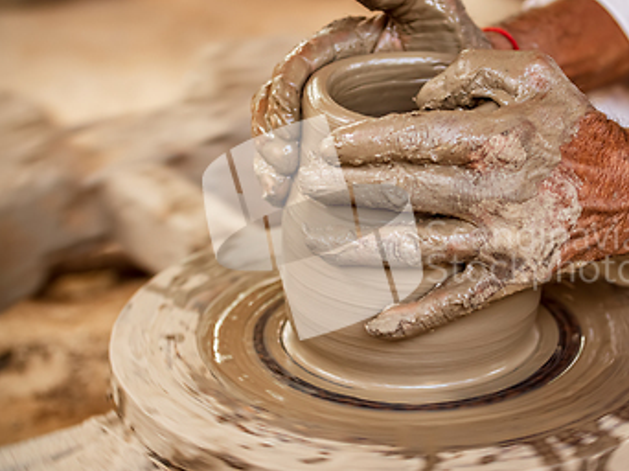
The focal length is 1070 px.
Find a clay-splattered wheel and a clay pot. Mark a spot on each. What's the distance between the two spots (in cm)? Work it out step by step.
Clay-splattered wheel: at (403, 448), depth ≈ 48.5 cm
Clay pot: at (366, 286), depth ≈ 51.4 cm
Difference across the image ≈ 7.4 cm
Depth difference = 51.4 - 48.5 = 2.9 cm
Straight-line distance = √(difference across the image² + depth difference²) = √(7.4² + 2.9²) = 7.9 cm
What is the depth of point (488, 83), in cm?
51.1
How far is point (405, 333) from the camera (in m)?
0.51
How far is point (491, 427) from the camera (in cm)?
49.9
